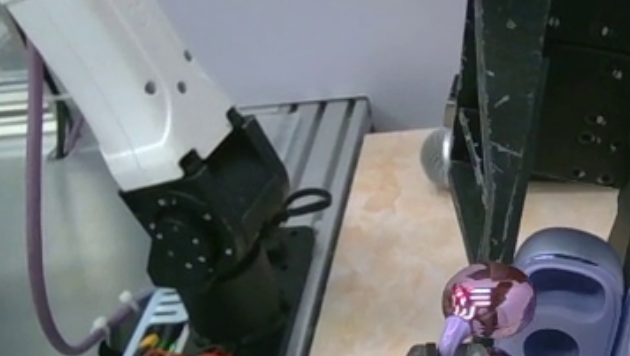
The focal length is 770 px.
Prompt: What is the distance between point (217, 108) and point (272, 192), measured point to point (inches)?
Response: 2 in

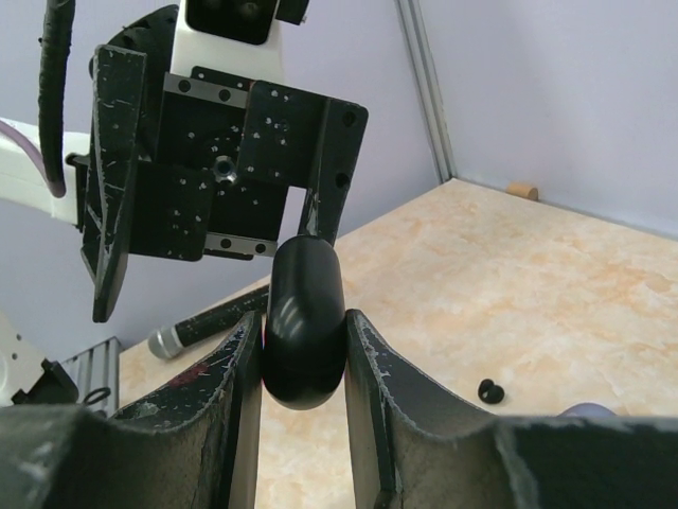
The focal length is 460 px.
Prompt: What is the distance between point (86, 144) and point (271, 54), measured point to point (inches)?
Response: 7 in

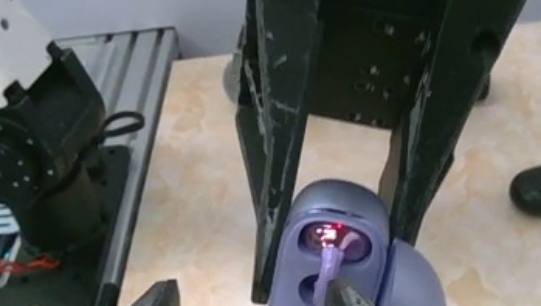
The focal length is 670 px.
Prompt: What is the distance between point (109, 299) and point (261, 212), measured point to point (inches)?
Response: 12 in

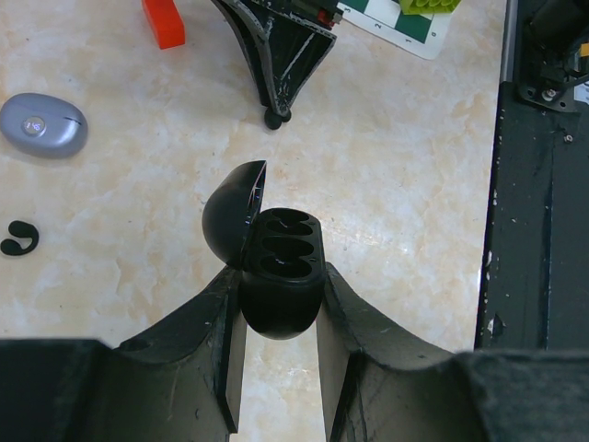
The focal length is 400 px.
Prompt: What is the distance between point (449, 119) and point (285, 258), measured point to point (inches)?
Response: 14 in

